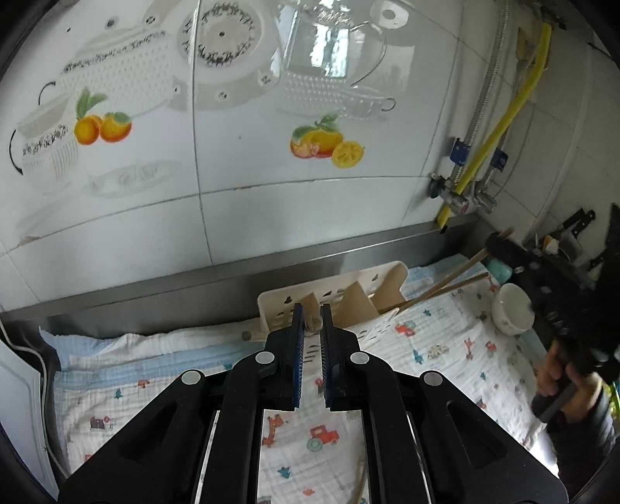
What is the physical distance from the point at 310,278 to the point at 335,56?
307 mm

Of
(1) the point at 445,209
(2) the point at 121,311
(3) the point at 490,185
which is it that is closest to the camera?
(2) the point at 121,311

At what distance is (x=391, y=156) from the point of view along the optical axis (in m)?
0.307

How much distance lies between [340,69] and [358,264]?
30.4 centimetres

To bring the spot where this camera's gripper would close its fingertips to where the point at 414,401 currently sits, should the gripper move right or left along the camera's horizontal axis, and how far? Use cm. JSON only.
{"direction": "right", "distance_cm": 3.2}

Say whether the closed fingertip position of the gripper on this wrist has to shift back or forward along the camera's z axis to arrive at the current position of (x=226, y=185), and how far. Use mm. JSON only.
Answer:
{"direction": "forward", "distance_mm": 108}

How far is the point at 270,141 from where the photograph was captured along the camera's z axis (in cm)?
22.6

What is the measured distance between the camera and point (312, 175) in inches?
10.94

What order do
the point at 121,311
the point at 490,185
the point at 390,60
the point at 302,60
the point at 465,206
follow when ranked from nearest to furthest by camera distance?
1. the point at 302,60
2. the point at 390,60
3. the point at 121,311
4. the point at 465,206
5. the point at 490,185

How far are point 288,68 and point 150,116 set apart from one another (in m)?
0.135

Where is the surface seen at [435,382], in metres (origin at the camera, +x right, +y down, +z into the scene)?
(0.038, 0.040, 0.058)

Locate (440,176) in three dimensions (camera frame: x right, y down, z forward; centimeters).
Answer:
(23.6, -13.7, 37.9)

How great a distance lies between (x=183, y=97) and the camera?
15.6cm

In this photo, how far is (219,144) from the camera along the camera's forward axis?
20.4cm

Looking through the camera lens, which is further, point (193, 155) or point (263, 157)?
point (263, 157)

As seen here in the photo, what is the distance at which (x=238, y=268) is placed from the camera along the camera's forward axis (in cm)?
31.0

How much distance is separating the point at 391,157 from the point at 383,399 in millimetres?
320

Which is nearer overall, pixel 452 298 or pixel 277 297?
pixel 277 297

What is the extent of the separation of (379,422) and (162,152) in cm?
24.8

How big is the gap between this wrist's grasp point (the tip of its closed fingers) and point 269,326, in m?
0.178

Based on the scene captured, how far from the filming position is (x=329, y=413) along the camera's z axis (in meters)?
0.277

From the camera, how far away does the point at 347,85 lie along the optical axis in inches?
8.29

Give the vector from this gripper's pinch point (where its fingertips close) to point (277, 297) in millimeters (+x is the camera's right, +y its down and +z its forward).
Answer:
(-38, 16, 126)

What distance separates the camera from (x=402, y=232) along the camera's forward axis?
423 mm

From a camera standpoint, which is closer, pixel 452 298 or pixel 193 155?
pixel 193 155

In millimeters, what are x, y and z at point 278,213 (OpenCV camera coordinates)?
(-43, -47, 295)
